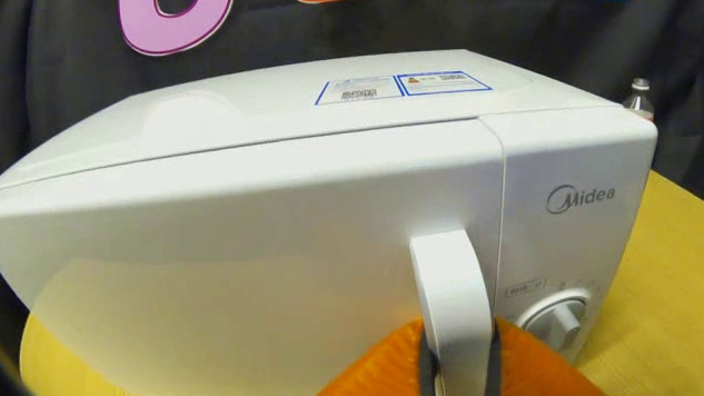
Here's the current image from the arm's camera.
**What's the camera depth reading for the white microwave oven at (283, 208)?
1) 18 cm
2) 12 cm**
2)

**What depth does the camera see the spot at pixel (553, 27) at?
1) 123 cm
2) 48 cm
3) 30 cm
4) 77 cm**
2)

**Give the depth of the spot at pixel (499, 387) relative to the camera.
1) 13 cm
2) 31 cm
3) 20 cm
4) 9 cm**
4)

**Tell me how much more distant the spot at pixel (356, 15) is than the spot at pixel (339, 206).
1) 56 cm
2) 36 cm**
2)

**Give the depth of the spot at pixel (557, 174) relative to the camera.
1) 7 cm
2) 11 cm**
2)

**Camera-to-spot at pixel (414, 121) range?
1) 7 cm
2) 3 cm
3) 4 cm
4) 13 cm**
4)

